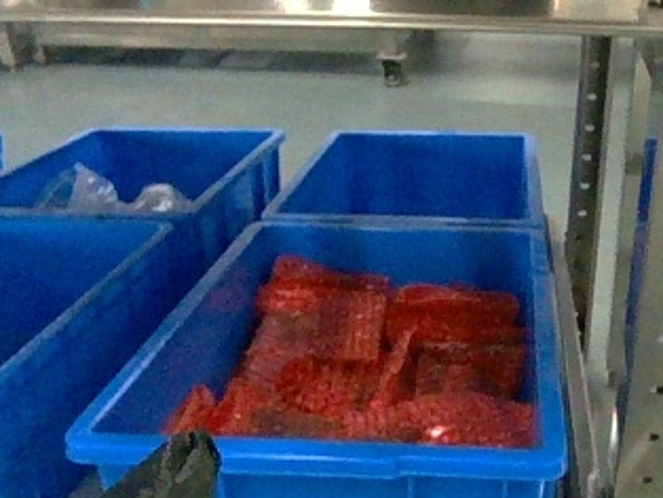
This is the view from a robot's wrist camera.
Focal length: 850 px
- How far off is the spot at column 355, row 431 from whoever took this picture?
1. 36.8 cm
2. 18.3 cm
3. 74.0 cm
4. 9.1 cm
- 3
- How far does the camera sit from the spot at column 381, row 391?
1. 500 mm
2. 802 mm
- 2
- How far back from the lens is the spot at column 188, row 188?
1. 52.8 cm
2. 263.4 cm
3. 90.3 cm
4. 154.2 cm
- 4
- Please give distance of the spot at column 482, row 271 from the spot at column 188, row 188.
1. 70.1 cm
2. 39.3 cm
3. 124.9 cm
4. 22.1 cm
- 1
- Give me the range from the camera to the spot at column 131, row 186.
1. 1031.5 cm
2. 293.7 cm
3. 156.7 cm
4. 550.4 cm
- 3
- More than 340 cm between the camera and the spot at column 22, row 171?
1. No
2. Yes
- 1
